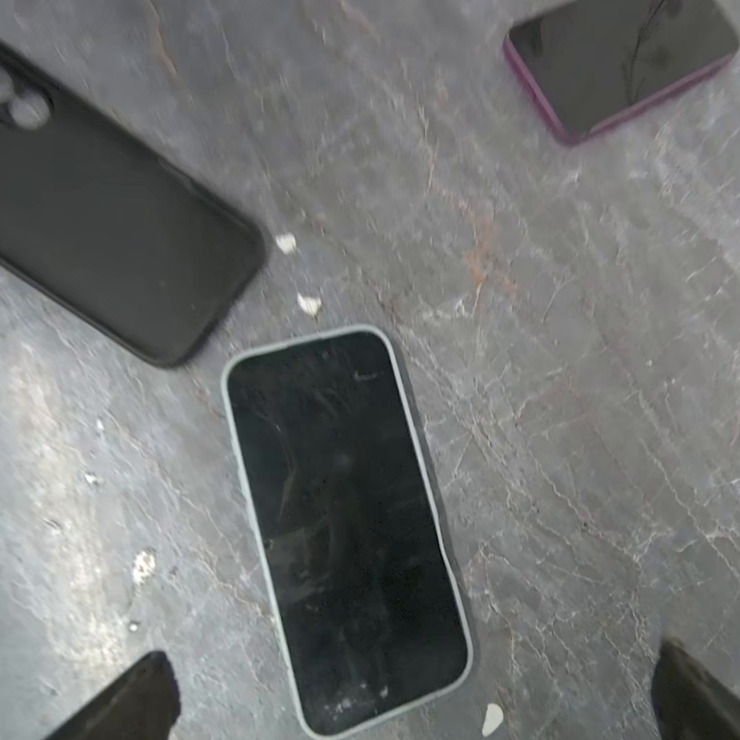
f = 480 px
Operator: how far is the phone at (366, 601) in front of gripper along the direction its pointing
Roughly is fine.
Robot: About 0.08 m along the axis.
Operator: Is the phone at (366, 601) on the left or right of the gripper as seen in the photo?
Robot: Left, that's it.
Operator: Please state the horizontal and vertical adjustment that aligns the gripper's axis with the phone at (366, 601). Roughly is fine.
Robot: You'd move 0.02 m left and 0.07 m down.
